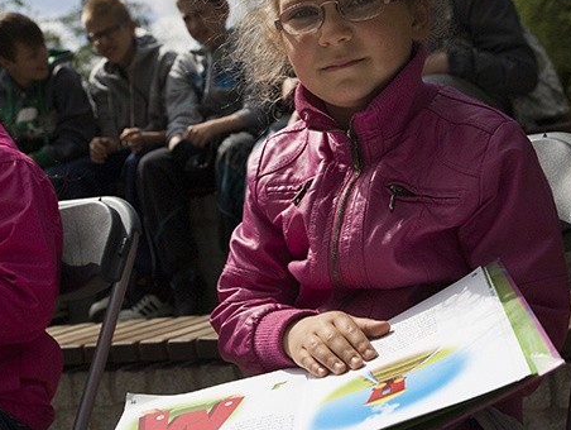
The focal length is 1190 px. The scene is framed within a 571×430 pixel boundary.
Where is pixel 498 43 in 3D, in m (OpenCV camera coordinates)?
(0.73, -0.58, 4.09)

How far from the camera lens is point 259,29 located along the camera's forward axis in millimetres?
2167

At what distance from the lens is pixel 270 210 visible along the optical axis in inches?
79.5

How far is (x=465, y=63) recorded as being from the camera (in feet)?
13.1

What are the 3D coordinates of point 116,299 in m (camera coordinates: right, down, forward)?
(-0.33, 0.17, 2.34)

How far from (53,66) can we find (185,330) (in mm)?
1888

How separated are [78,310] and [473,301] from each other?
3.69 metres

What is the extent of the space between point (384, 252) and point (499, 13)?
2.49 m

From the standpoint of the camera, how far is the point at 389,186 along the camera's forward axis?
6.07ft

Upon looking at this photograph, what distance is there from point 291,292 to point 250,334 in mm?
158

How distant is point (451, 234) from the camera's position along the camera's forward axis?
1.83 metres

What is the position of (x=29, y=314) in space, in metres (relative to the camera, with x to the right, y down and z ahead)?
(-0.48, 0.19, 2.22)

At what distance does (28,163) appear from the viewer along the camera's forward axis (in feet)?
7.83

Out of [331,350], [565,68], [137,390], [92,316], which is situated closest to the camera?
[331,350]

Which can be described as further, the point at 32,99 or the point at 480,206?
the point at 32,99

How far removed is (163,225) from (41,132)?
0.87 meters

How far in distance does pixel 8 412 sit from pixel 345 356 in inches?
35.7

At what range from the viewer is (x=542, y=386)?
118 inches

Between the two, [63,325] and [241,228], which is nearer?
[241,228]

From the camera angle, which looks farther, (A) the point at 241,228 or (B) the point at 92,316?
(B) the point at 92,316

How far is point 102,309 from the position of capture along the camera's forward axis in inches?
178

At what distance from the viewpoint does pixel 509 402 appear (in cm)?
180

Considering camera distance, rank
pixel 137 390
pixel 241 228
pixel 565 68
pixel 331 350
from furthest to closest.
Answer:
pixel 565 68
pixel 137 390
pixel 241 228
pixel 331 350
